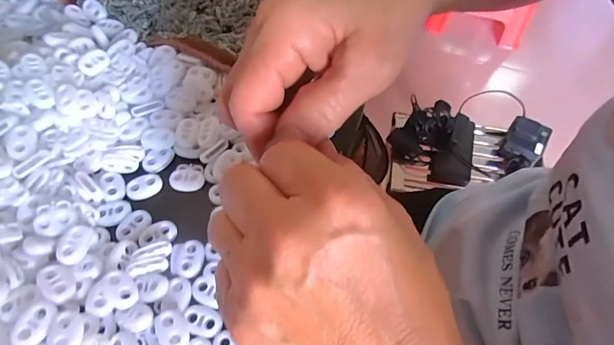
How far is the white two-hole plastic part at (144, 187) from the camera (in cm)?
25.6
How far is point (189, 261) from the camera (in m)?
0.227
